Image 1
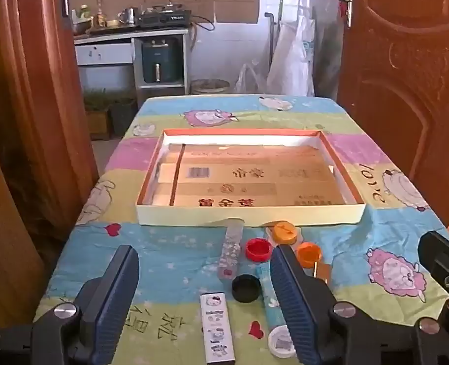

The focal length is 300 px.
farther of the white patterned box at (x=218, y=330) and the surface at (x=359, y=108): surface at (x=359, y=108)
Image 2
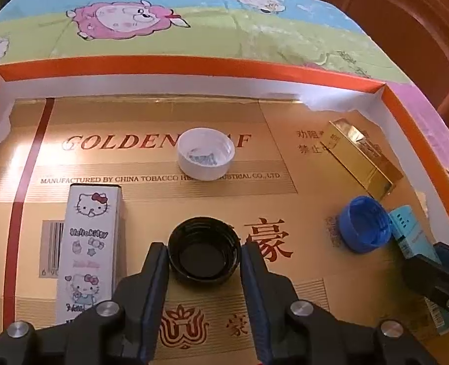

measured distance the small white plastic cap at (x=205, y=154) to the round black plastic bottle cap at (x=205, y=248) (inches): 2
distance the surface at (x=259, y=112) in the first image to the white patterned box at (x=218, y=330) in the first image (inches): 22
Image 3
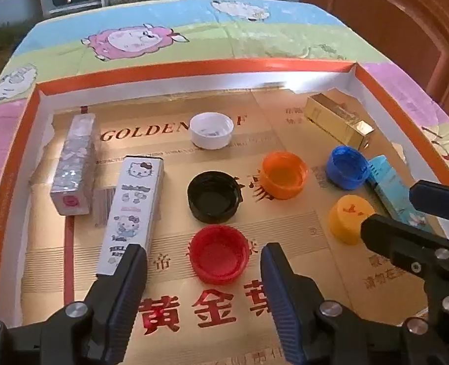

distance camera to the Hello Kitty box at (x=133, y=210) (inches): 6
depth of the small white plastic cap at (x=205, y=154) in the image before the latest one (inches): 6
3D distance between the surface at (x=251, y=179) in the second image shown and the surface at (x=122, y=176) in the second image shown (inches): 3
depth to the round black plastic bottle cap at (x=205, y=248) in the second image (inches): 5
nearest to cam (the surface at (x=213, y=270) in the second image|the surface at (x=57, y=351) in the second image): surface at (x=57, y=351) in the second image
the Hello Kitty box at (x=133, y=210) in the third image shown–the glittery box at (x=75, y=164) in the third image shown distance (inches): 2
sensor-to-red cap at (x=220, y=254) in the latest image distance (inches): 6
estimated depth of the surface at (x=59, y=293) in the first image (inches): 11
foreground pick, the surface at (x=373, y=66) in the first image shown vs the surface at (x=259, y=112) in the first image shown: surface at (x=259, y=112) in the first image shown
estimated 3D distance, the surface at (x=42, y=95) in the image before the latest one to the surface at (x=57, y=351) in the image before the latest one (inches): 7
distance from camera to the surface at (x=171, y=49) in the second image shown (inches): 10
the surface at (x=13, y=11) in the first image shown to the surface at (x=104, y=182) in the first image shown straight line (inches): 11
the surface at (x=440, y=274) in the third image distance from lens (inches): 3
